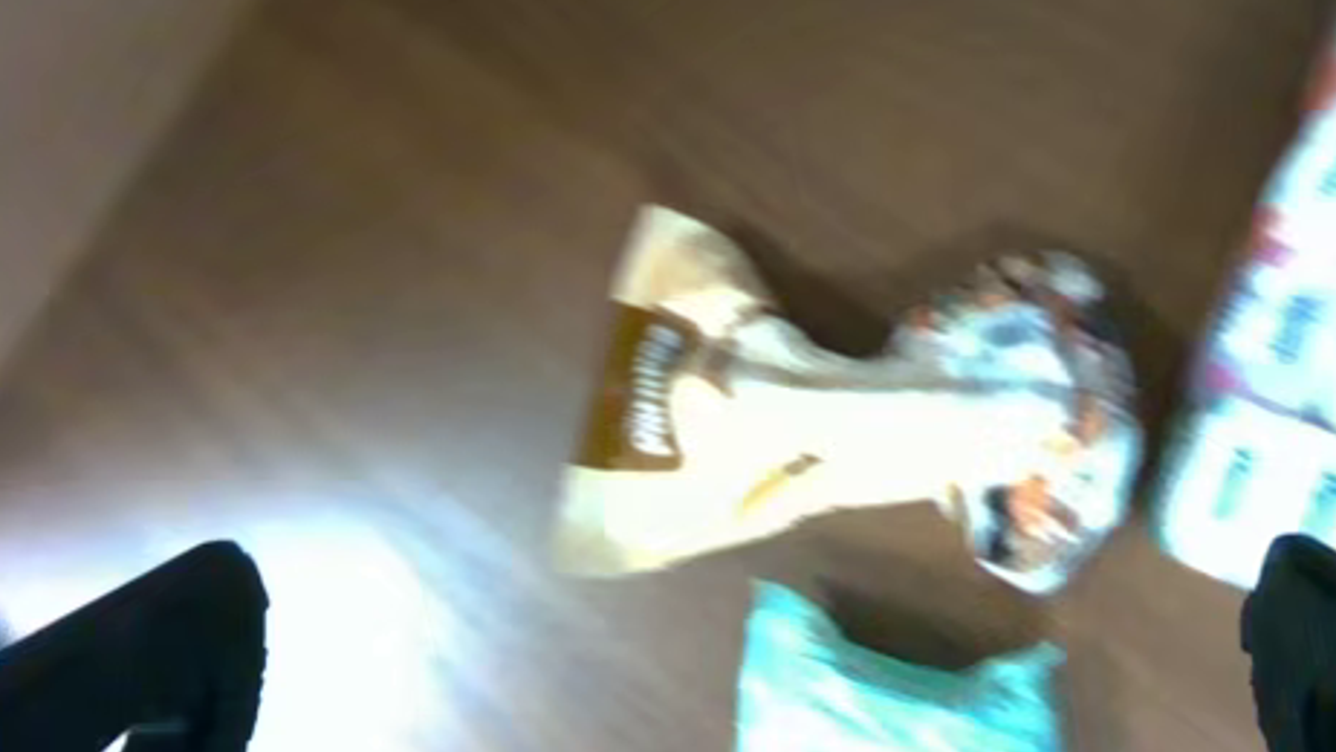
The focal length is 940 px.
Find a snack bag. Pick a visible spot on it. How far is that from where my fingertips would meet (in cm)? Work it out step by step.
Where the fingertips would meet: at (781, 595), depth ~ 9.5 cm
Snack bag: at (753, 432), depth ~ 36.1 cm
Forward = object depth - fingertip depth = 36.1 - 9.5 = 26.6 cm
Right of the fingertips ~ -1.4 cm
Down from the fingertips ~ 3.1 cm
Straight-line distance = sqrt(forward**2 + right**2 + down**2) = sqrt(26.6**2 + (-1.4)**2 + 3.1**2) = 26.8 cm
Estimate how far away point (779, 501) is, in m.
0.38
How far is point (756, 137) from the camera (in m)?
0.43
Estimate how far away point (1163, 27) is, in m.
0.39
